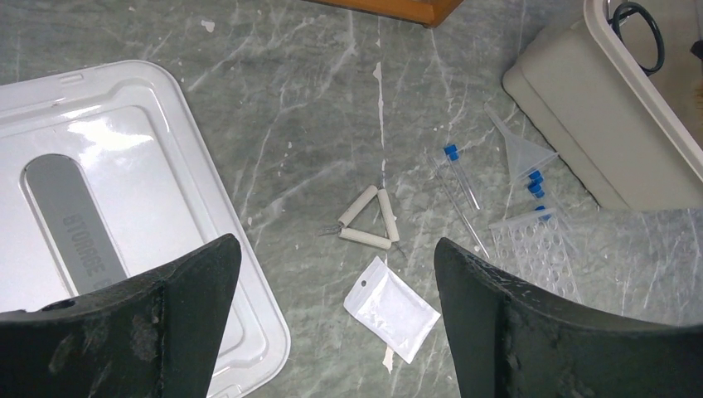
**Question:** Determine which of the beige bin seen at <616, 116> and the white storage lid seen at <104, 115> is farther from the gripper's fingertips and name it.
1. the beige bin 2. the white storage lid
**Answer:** 1

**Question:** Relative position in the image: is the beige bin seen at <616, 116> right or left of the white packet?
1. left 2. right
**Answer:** 2

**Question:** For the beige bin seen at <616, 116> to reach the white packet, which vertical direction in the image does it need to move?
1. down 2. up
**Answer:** 1

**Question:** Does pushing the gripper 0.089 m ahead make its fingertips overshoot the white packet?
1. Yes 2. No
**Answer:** 1

